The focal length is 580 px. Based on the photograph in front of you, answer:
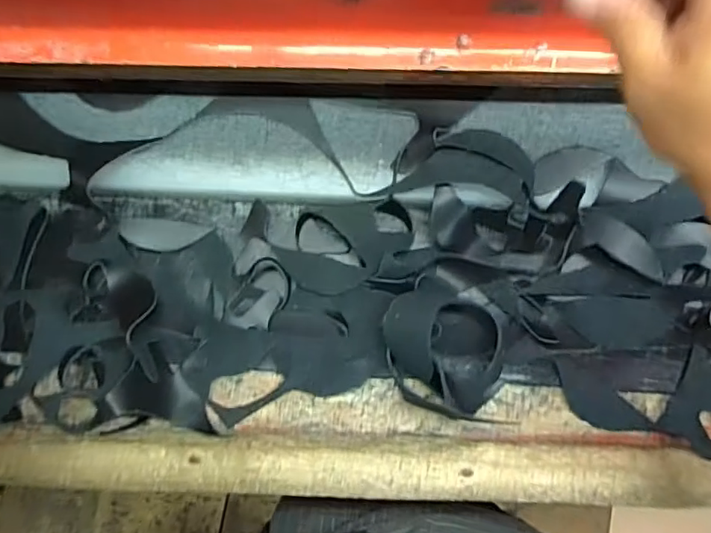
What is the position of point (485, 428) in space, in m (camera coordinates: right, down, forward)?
(0.103, 0.129, 0.461)

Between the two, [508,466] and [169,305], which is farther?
[169,305]

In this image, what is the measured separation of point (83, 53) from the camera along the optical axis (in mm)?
422

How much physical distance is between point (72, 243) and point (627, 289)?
18.55 inches

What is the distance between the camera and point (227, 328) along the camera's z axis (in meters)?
0.472

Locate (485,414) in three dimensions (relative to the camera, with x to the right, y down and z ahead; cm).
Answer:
(10.4, 11.9, 46.4)

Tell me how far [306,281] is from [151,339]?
0.440ft

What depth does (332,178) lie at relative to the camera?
472 millimetres

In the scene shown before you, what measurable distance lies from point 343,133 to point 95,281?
24.2cm

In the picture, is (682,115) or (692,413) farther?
(692,413)

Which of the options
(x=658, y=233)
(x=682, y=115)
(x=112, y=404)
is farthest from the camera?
(x=658, y=233)

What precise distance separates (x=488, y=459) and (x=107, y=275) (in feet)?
1.118

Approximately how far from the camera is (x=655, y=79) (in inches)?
9.77

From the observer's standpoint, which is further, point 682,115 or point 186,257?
point 186,257

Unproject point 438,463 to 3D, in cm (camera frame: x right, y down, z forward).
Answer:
(6.2, 14.6, 42.8)

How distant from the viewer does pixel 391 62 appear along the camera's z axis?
42.6 centimetres

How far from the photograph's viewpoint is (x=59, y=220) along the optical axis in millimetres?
507

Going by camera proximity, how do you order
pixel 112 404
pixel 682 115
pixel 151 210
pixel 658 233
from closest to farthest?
pixel 682 115 < pixel 112 404 < pixel 658 233 < pixel 151 210

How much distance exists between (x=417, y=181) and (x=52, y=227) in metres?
0.319

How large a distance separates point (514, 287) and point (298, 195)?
197 mm

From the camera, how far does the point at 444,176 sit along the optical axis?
0.460 metres

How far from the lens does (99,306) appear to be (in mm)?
484

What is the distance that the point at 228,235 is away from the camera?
1.644ft
